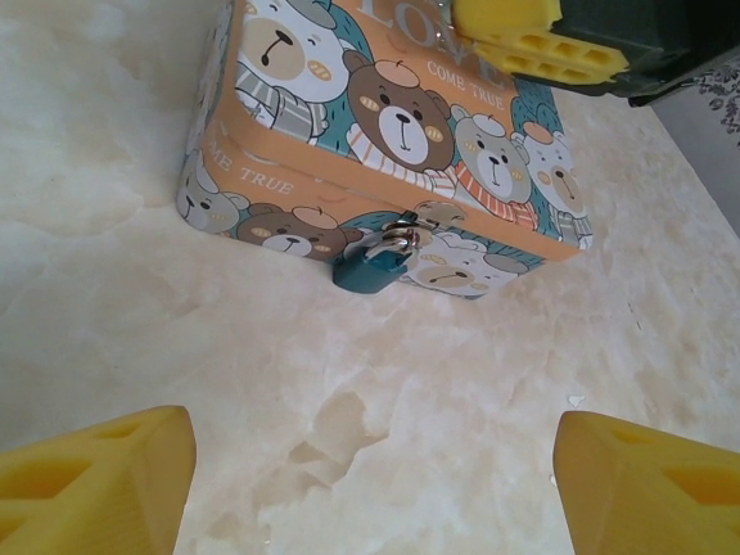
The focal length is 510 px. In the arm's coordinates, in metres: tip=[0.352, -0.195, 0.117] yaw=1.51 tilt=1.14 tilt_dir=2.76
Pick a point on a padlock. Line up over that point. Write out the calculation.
Padlock: at (373, 266)
Spot straight below the gripper: (200, 497)
Error right in the picture: about 0.048 m
Error up in the picture: about 0.092 m
Picture right, in the arm's axes = (cos(yaw), sin(yaw)) = (cos(1.51), sin(1.51)) = (0.061, 0.998)
Picture up, in the arm's axes = (-sin(yaw), cos(yaw)) = (-0.998, 0.061)
Move = error right * picture right + error up * picture up = 0.048 * (0.061, 0.998) + 0.092 * (-0.998, 0.061) = (-0.089, 0.054) m
New position = tip + move = (0.352, -0.195) + (-0.089, 0.054) = (0.263, -0.141) m
Length of the move = sqrt((-0.089)^2 + 0.054^2) = 0.104 m
Already lined up (within 0.02 m)? 0.104 >= 0.02, so no
